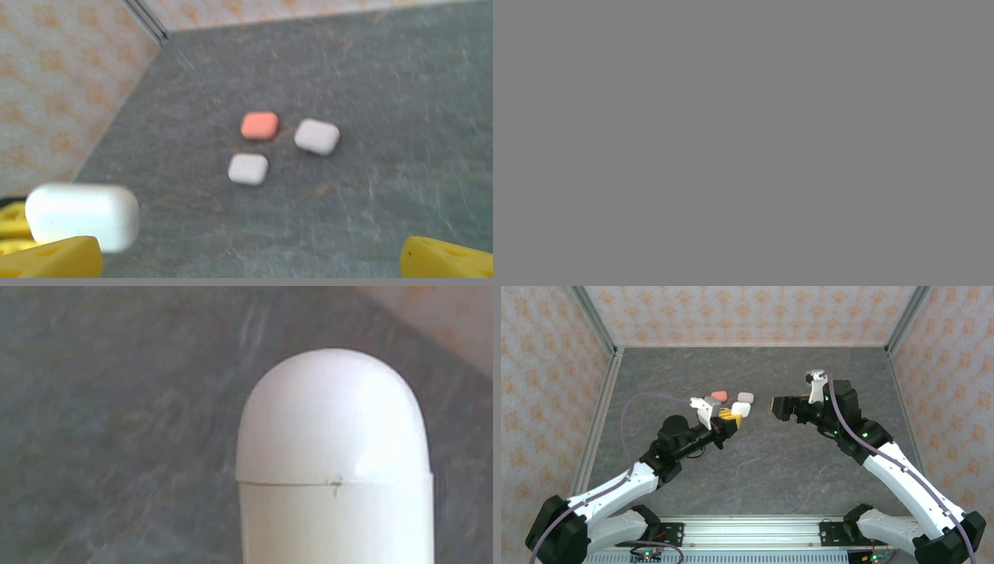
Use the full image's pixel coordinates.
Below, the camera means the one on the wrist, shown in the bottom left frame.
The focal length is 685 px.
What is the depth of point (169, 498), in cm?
43.9
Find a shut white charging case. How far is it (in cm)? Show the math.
Position in the image: (334, 526)
Endpoints: (241, 542), (433, 528)
Size in the image = sqrt((433 - 241)^2 + (542 - 528)^2) = 193 px
True size: about 2.0 cm
Depth = focal length * true size / size in the image = 685 * 2.0 / 193 = 7.1 cm
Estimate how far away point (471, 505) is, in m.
0.535
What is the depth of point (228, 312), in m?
0.663
